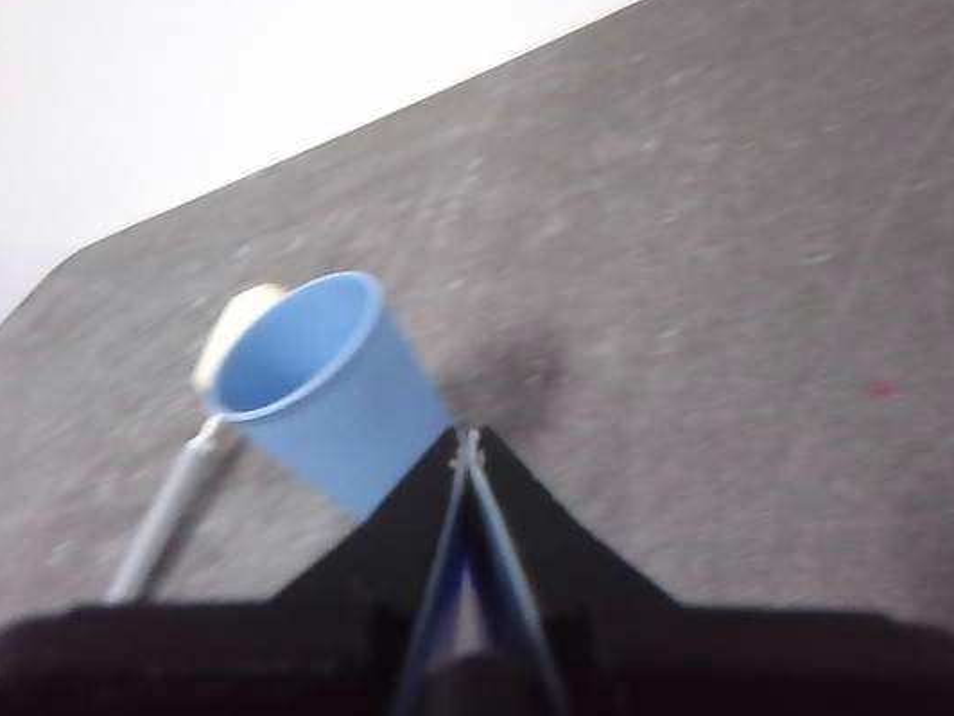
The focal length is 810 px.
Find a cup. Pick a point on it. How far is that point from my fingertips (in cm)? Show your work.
Where the fingertips would meet: pixel (467, 447), depth ≈ 13.4 cm
Cup: pixel (320, 383), depth ≈ 29.2 cm
Ahead = object depth − fingertip depth = 29.2 − 13.4 = 15.8 cm
Right of the fingertips ≈ -5.3 cm
Down from the fingertips ≈ 0.7 cm
Distance = √(ahead² + right² + down²) = √(15.8² + (-5.3)² + 0.7²) = 16.7 cm
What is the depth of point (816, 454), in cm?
29.3
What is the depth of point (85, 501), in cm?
53.8
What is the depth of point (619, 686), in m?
0.054
